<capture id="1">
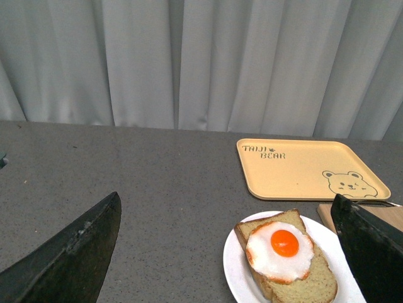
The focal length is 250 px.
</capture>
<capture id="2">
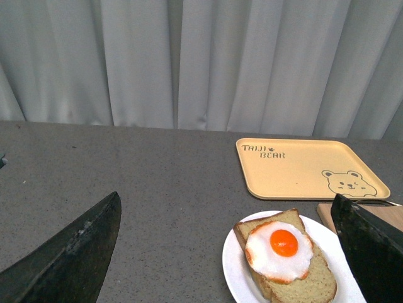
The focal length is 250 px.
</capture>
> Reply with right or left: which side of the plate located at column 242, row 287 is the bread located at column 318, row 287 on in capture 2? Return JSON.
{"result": "right"}
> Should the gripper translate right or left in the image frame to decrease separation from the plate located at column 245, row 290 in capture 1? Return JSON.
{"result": "right"}
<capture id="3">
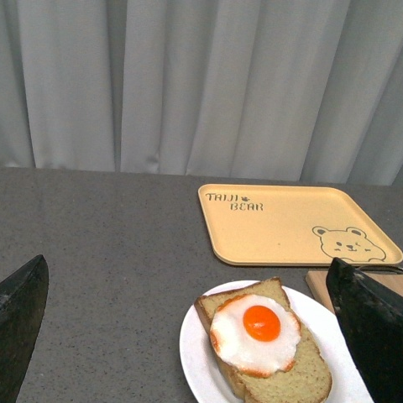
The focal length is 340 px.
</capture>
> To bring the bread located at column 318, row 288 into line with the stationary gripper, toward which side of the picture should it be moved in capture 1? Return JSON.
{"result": "left"}
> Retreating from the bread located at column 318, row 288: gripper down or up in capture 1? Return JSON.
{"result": "up"}
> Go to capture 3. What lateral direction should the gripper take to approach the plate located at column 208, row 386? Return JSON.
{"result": "right"}
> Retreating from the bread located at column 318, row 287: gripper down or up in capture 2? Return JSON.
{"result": "up"}
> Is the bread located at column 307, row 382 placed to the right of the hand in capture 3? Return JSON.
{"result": true}
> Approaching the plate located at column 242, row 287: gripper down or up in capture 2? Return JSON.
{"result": "down"}
